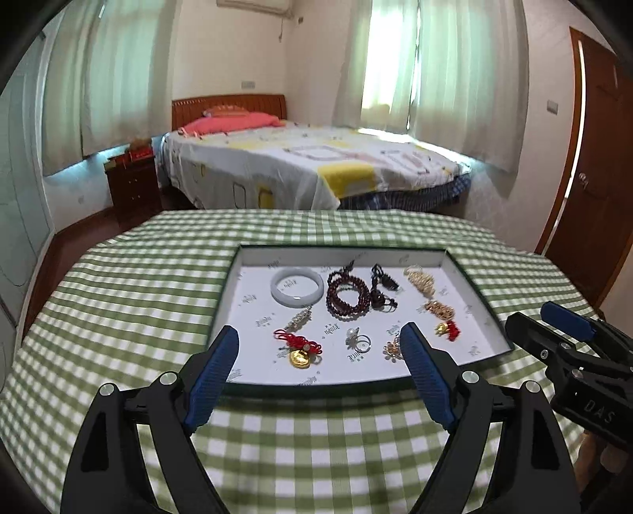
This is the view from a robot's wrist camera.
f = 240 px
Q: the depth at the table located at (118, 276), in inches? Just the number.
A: 11.8
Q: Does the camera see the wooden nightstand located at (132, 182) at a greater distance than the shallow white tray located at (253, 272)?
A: Yes.
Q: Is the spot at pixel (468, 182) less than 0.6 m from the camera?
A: No.
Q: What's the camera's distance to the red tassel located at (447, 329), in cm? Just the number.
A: 26.4
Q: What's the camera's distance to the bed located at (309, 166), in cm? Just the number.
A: 60.2
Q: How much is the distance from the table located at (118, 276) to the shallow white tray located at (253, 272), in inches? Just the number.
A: 9.6
